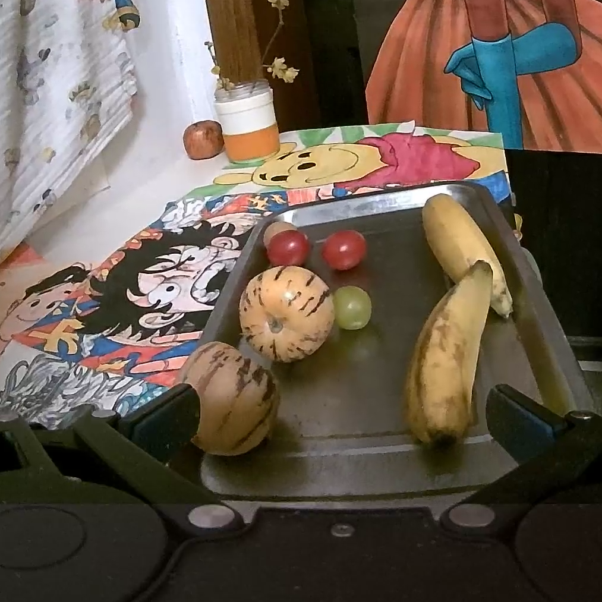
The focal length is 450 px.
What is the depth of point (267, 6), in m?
0.621
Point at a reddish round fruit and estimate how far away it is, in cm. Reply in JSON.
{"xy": [203, 139], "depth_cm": 64.0}
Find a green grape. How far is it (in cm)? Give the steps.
Pixel: (353, 307)
Opposite edges: (350, 285), (355, 330)
Apparent size = √((355 - 350)² + (330 - 285)²) = 45 px
True size ≈ 2.7 cm
Depth = focal length · true size / apparent size = 450 · 2.7 / 45 = 27.0 cm
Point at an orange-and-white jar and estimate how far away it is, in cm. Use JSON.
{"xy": [247, 123], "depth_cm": 57.5}
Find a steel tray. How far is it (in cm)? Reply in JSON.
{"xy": [366, 441], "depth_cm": 20.0}
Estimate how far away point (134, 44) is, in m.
0.544
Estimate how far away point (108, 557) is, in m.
0.042
